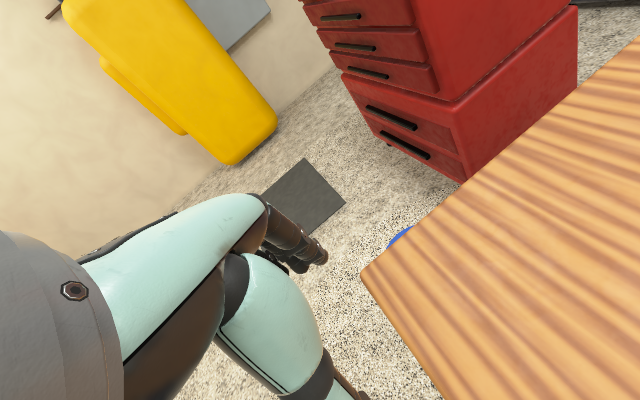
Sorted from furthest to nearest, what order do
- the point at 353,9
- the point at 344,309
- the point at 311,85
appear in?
1. the point at 311,85
2. the point at 344,309
3. the point at 353,9

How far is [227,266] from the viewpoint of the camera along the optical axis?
85mm

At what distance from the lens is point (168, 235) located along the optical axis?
0.077 meters

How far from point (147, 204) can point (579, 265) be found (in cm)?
404.5

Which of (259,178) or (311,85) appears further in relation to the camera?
(311,85)

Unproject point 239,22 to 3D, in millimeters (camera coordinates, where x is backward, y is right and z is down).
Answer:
(-2927, -819, -1807)

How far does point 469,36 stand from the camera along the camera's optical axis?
920mm

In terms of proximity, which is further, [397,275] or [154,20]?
[154,20]

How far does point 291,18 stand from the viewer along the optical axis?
3.192m

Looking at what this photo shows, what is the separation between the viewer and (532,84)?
1.110 metres

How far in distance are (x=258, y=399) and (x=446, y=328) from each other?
140.2cm

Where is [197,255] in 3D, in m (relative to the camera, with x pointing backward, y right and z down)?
(-0.075, -0.032, 0.015)

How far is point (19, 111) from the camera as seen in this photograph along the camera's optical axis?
2.708 m

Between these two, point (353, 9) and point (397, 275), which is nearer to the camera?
point (397, 275)

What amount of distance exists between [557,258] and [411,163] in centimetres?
151.9

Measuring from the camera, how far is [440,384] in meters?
0.366

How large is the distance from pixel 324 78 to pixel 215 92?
4.502 feet

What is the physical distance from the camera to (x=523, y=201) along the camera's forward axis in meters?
0.446

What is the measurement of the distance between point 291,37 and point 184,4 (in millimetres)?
1193

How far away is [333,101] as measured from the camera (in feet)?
9.848

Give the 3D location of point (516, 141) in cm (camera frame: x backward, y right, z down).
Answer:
(-51.8, 35.4, -10.5)

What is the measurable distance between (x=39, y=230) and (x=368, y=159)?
376.3cm

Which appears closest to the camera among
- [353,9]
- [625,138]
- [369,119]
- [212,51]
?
[625,138]
